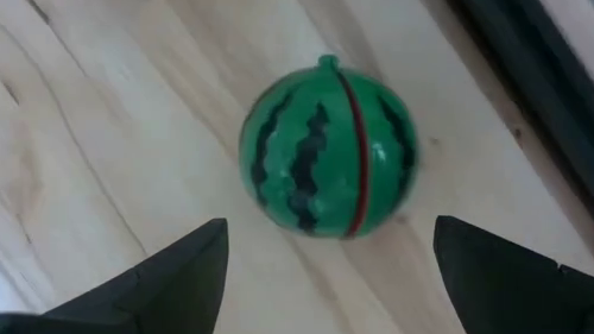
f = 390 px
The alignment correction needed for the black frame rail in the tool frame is 9.7 centimeters right and 2.6 centimeters up.
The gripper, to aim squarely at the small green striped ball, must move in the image up.
